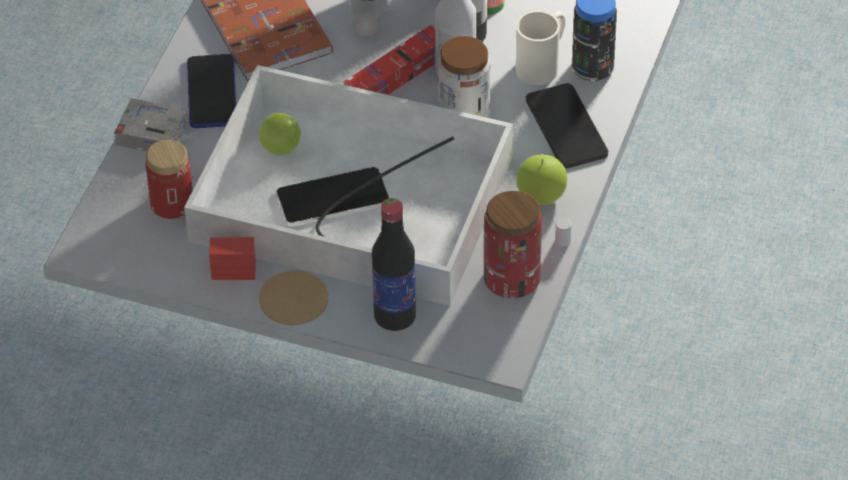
What distance separates the phone at column 566, row 125 from the camera?
Answer:
4.40 m
What depth does the camera see the cylinder at column 563, row 232 at?
Answer:
4.23 m
Could you check if the coaster at column 293, row 297 is closer to the camera than 2 m? (yes/no)
Answer:
no
Where along the depth axis is the spot at pixel column 126, row 134, counting from the camera?
Answer:
4.37 m
